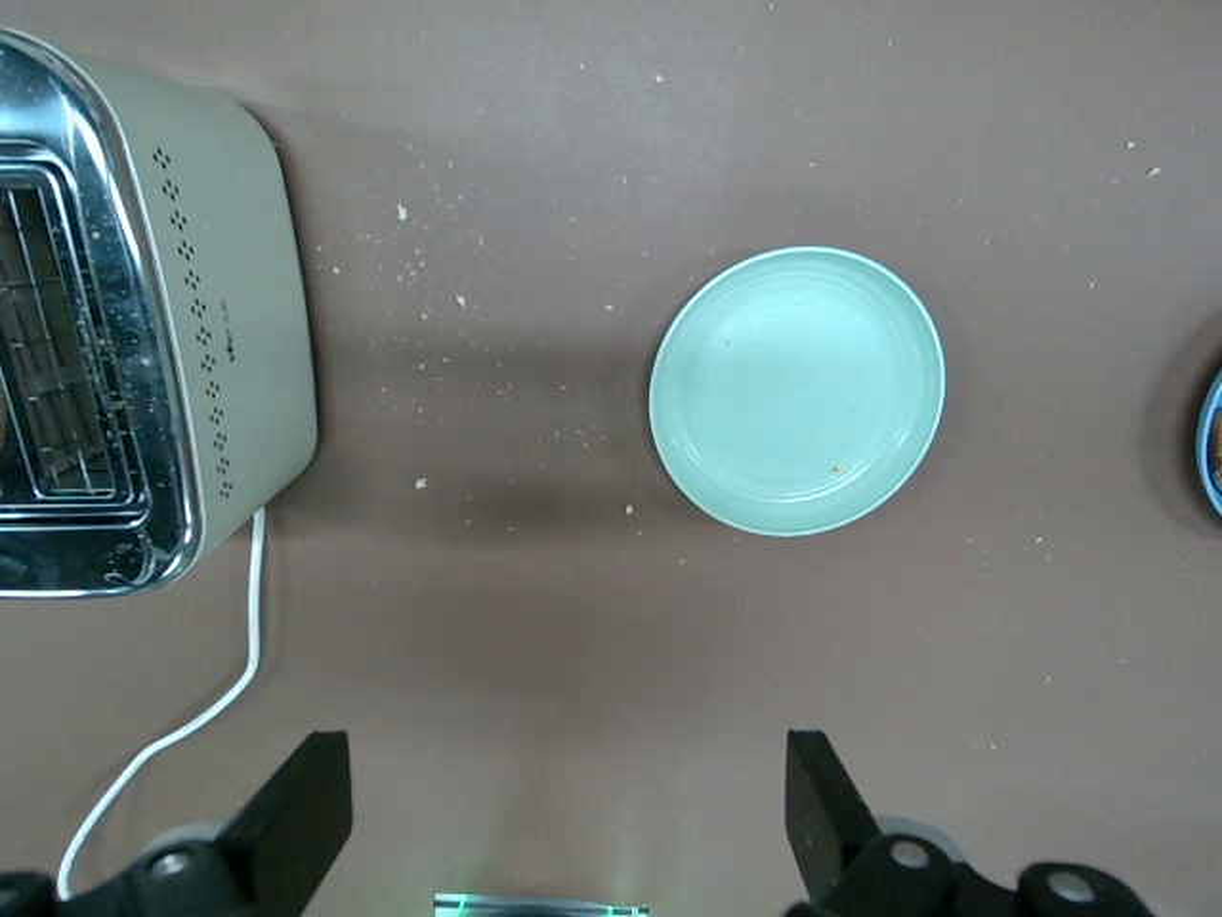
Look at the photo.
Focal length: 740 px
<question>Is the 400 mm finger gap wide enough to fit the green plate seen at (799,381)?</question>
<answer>yes</answer>
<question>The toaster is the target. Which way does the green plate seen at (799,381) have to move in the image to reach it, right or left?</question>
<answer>left</answer>
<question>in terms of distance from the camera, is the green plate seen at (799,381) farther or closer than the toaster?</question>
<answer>farther</answer>
